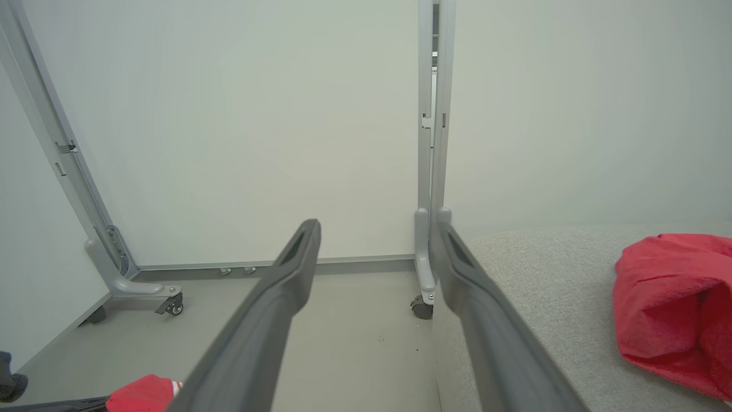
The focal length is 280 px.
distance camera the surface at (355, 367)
628 millimeters
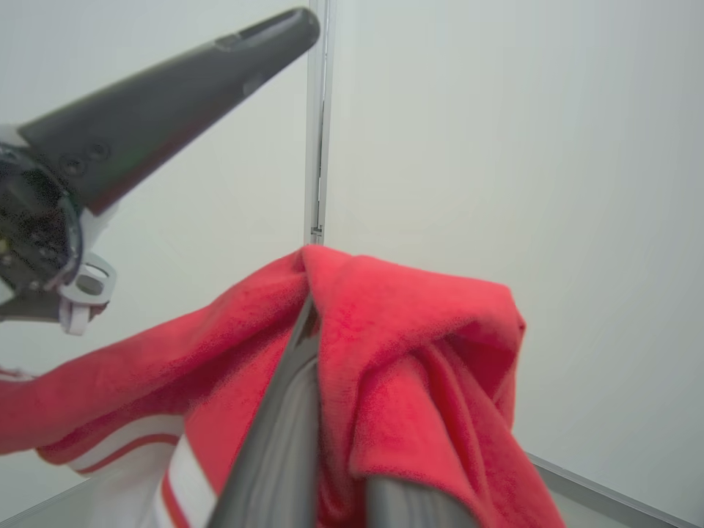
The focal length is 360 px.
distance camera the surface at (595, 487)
737 millimeters
